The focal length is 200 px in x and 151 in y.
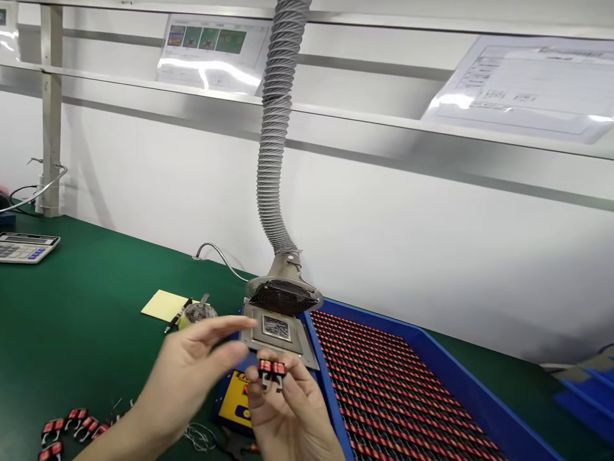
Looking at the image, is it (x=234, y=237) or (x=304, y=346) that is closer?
(x=304, y=346)

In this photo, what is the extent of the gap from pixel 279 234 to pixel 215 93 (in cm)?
60.0

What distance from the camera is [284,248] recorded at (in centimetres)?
64.0

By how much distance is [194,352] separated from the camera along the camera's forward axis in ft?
0.535

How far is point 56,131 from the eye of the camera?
0.437 metres

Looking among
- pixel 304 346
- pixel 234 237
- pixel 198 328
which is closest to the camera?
pixel 198 328

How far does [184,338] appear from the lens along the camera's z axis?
0.503 ft

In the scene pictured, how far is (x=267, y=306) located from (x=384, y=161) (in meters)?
0.636

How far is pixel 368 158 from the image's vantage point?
73.3cm

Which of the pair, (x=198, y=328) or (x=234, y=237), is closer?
(x=198, y=328)

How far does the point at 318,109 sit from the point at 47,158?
100.4 centimetres

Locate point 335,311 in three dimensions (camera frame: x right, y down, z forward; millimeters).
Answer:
(82, 346, 750)

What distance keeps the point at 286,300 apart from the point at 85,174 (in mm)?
1060

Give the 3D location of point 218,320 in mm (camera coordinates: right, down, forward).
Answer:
(-77, 113, 174)

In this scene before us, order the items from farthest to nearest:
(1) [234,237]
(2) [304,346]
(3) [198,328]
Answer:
(1) [234,237]
(2) [304,346]
(3) [198,328]

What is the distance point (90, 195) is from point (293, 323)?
3.520 feet

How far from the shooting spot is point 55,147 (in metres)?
0.453

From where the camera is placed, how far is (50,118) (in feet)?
1.342

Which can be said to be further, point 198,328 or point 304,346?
point 304,346

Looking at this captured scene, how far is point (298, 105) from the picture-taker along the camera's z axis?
602 mm

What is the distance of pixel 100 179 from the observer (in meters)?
0.610

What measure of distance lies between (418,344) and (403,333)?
0.132 ft

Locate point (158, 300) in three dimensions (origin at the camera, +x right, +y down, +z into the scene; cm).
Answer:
(-35.7, 24.8, 41.9)
